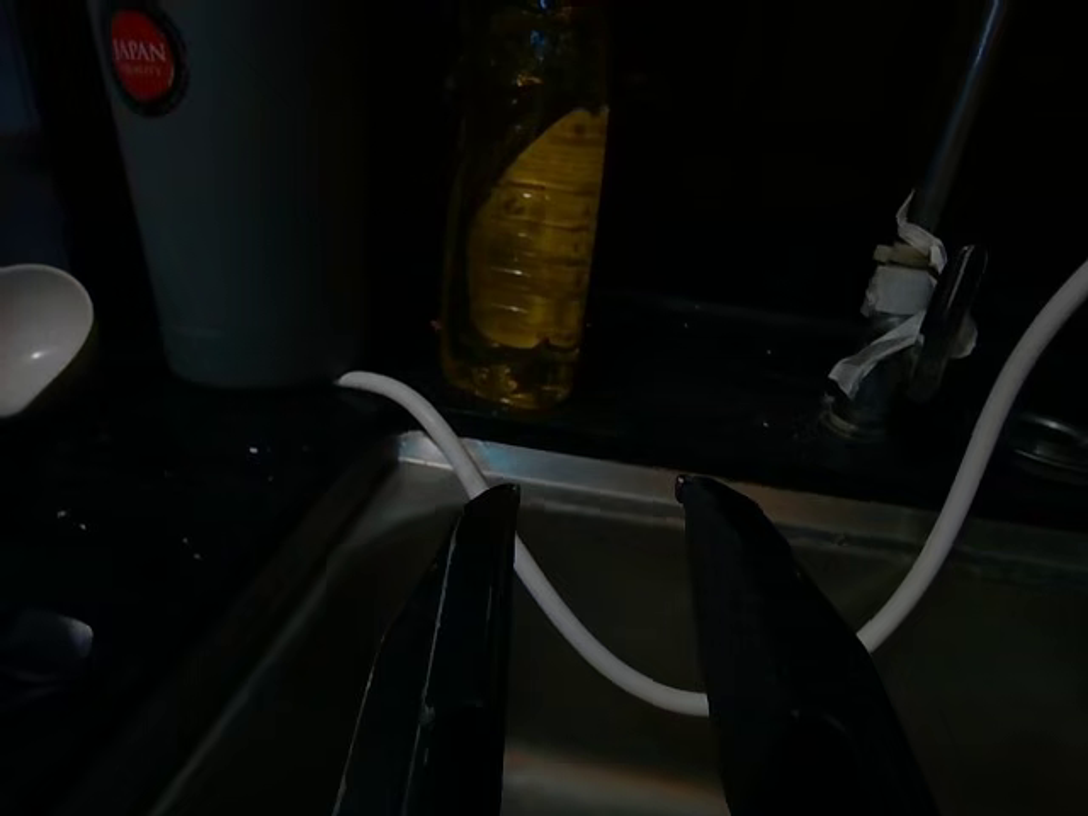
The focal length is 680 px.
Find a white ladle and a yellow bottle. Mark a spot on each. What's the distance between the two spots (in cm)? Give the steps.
White ladle: at (46, 313), depth ≈ 32.7 cm
Yellow bottle: at (527, 194), depth ≈ 36.1 cm
Difference in the image plane ≈ 24.2 cm
Depth difference = 36.1 - 32.7 = 3.4 cm
Straight-line distance = sqrt(difference in the image plane^2 + depth difference^2) = sqrt(24.2^2 + 3.4^2) = 24.4 cm
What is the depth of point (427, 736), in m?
0.061
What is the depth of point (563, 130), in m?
0.345
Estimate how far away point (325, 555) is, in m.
0.291
